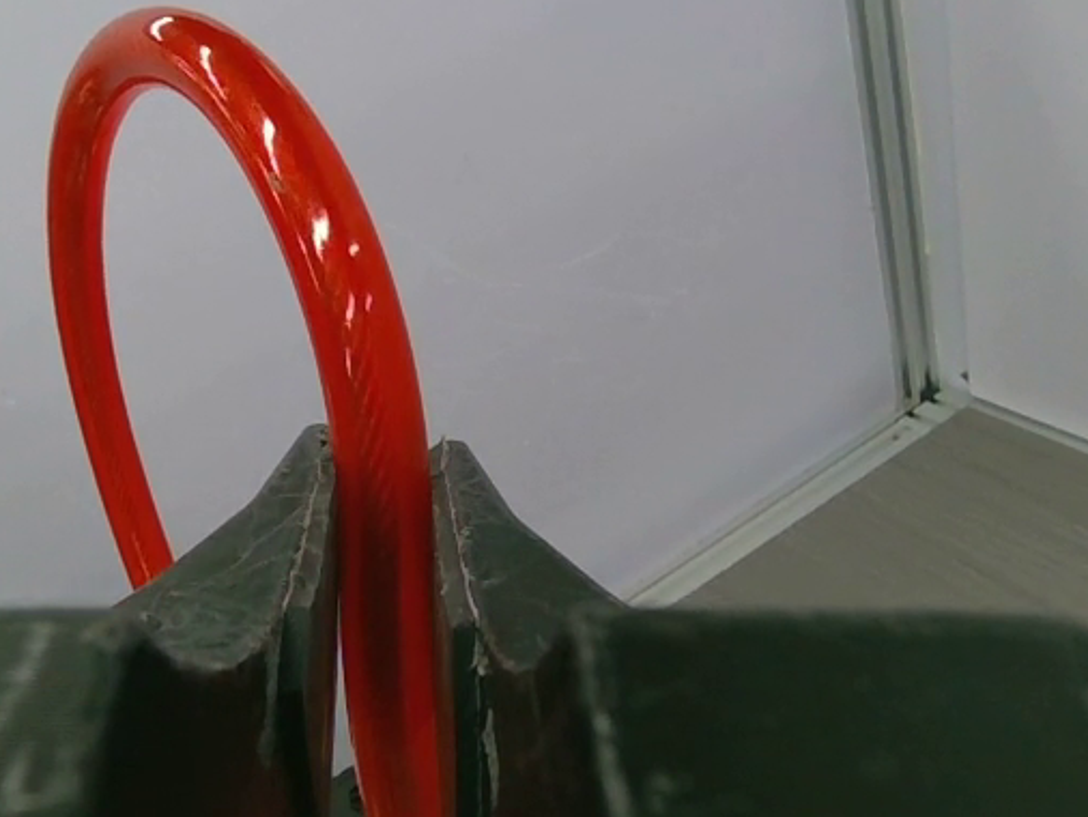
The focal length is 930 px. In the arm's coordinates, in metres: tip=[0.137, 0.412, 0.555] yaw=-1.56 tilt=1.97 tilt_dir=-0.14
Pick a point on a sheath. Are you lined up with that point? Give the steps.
Sheath: pixel (362, 476)
Spot straight below the gripper: (388, 451)
Gap right in the image: about 0.002 m
Gap up in the image: about -0.027 m
Image right, in the arm's axes = (cos(yaw), sin(yaw)) = (cos(-1.56), sin(-1.56)) = (0.011, -1.000)
Image up, in the arm's axes = (-sin(yaw), cos(yaw)) = (1.000, 0.011)
Move = gap right * image right + gap up * image up = 0.002 * (0.011, -1.000) + (-0.027) * (1.000, 0.011) = (-0.027, -0.002) m
New position = tip + move = (0.137, 0.412) + (-0.027, -0.002) = (0.110, 0.410) m
Length of the move = sqrt((-0.027)^2 + (-0.002)^2) = 0.027 m
Lined up (within 0.02 m)? 0.027 >= 0.02, so no
